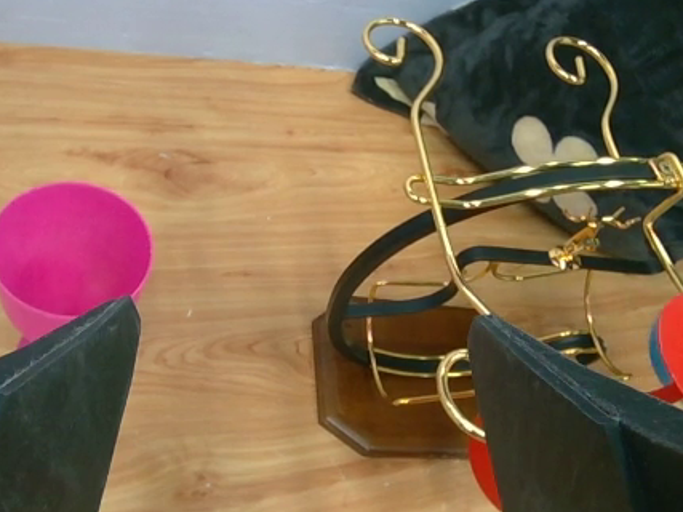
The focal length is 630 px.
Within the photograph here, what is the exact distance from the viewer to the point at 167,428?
454 mm

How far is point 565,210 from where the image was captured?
0.655 metres

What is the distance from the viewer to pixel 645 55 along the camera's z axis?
53.6 cm

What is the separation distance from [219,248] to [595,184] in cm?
32.9

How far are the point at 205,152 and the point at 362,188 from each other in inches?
6.40

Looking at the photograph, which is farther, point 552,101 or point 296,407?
point 552,101

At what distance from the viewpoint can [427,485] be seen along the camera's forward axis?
1.665 ft

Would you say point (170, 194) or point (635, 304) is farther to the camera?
point (635, 304)

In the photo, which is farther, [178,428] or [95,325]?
[178,428]

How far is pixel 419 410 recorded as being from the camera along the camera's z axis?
51.9 centimetres

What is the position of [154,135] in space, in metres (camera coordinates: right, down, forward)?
(-0.178, -0.115, 0.582)

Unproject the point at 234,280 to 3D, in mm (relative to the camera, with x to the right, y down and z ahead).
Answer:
(-93, 21, 536)

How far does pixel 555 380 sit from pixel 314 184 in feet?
1.745

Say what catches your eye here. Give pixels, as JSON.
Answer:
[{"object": "gold wire wine glass rack", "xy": [357, 407]}, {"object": "magenta glass", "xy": [69, 256]}]

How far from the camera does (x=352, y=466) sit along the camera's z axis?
49.2cm

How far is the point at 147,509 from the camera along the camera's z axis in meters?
0.422

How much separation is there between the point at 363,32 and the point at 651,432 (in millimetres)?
660

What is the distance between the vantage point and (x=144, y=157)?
56.5cm
